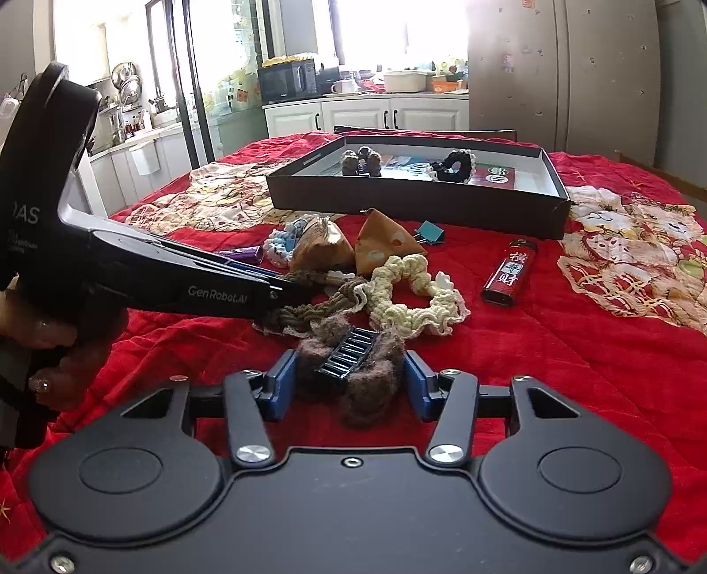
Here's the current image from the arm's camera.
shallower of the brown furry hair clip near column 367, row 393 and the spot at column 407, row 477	The spot at column 407, row 477
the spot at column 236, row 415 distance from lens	7.0 cm
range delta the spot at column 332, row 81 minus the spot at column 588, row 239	165.6 cm
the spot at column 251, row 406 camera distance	7.4 cm
